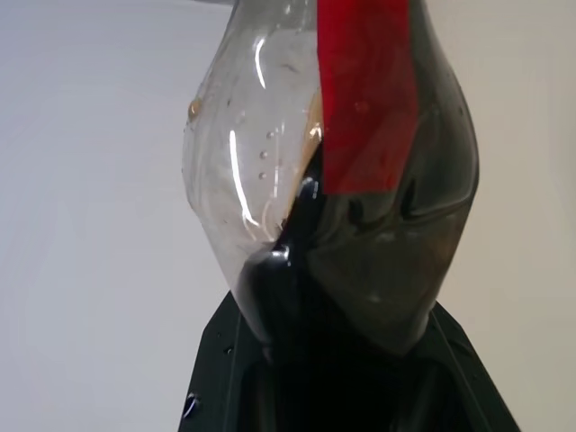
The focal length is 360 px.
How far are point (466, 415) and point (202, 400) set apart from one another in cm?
4.3

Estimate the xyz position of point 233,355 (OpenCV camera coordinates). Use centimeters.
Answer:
(-1.0, 2.5, 6.4)

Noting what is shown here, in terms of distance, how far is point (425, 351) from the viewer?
6.7 cm

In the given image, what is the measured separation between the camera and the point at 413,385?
64mm

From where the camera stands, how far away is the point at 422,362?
66 mm

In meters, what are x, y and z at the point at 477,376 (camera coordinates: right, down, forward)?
(0.035, 0.030, 0.065)

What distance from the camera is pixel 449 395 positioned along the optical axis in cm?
6.2

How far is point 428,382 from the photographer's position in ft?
0.21

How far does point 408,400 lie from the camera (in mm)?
63

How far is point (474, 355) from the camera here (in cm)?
7.0

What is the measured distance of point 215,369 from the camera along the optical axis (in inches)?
2.43
